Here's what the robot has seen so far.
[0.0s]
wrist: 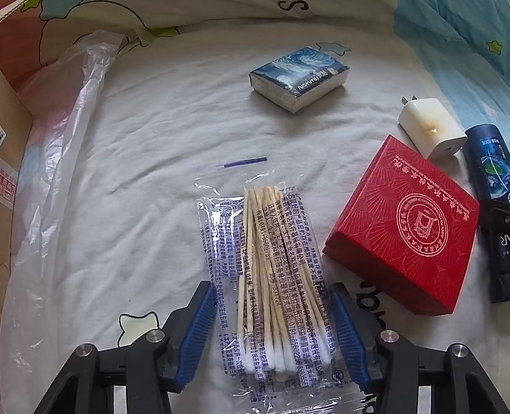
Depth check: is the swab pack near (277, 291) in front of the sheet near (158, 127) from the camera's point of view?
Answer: yes
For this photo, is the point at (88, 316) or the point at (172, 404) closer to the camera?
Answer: the point at (172, 404)
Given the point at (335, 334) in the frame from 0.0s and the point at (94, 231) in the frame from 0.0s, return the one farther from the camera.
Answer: the point at (94, 231) in the frame from 0.0s
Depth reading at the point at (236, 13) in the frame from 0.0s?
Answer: 22.6 centimeters
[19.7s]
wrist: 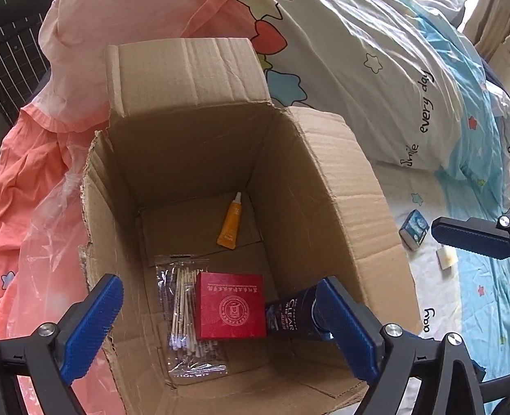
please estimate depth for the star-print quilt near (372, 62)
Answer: 29.1 centimeters
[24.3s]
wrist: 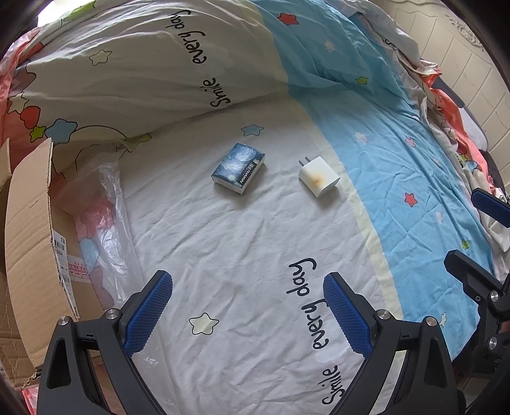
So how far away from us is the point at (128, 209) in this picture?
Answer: 24.9 centimeters
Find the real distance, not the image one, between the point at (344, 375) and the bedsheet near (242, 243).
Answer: 22.5 centimeters
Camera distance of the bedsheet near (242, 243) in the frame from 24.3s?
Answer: 23.3 centimeters
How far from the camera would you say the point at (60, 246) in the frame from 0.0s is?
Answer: 13.1 centimeters
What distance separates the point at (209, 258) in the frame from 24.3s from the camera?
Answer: 22.6 centimeters
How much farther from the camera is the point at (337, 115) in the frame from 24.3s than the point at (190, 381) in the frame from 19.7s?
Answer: 9.2 centimeters
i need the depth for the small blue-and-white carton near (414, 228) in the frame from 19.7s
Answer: 37.1 centimeters
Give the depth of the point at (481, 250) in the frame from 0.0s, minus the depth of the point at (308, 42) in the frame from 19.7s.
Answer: -14.3 centimeters
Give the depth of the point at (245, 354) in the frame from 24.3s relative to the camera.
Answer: 18.5 centimeters
